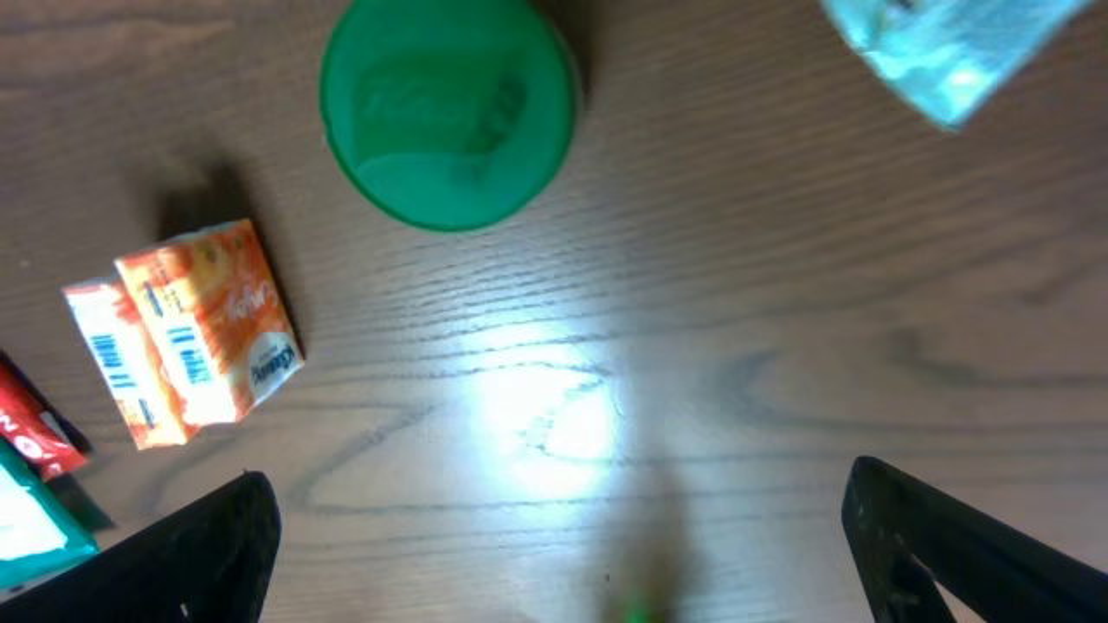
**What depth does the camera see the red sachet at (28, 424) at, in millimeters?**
295 mm

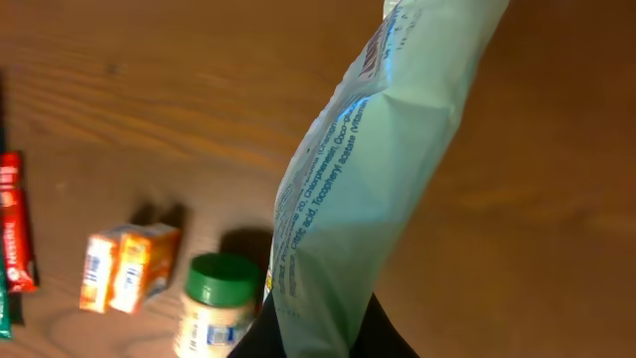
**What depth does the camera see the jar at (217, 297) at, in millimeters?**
272 mm

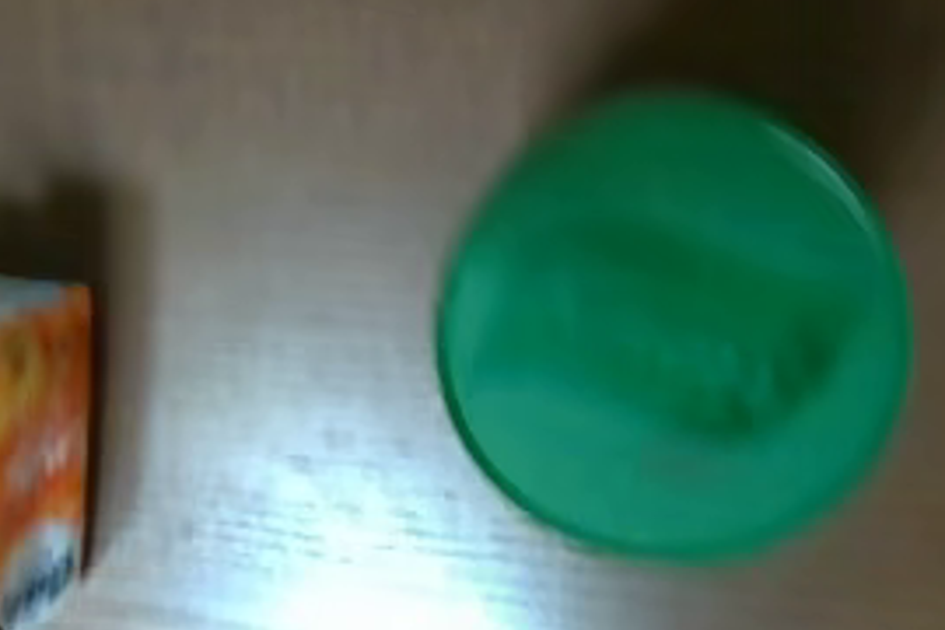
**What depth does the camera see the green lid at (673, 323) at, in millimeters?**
155 mm

